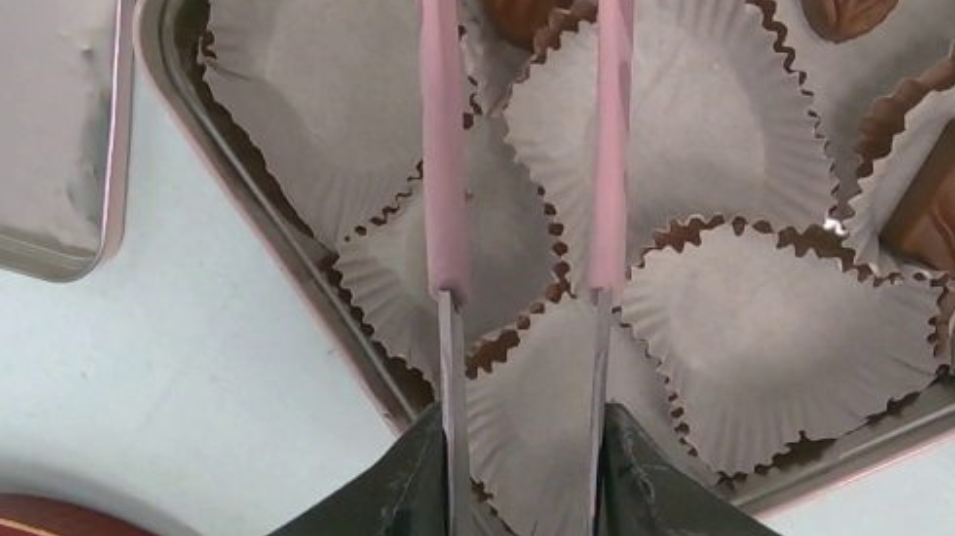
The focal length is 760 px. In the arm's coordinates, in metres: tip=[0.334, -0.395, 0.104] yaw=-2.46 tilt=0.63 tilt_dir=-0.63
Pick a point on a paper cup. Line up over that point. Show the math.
Paper cup: pixel (778, 345)
Going straight down, the gripper lands at: (571, 328)
Gap right in the picture ≈ 0.056 m
Gap up in the picture ≈ -0.007 m
Picture right, in the arm's axes = (cos(yaw), sin(yaw)) = (cos(-2.46), sin(-2.46)) = (-0.777, -0.630)
Picture up, in the arm's axes = (-sin(yaw), cos(yaw)) = (0.630, -0.777)
Move = gap right · picture right + gap up · picture up = 0.056 · (-0.777, -0.630) + (-0.007) · (0.630, -0.777) = (-0.048, -0.030) m
New position = tip + move = (0.334, -0.395) + (-0.048, -0.030) = (0.286, -0.425) m
Distance to move = √((-0.048)² + (-0.030)²) = 0.057 m
Already lined up (within 0.02 m)? 0.057 ≥ 0.02, so no
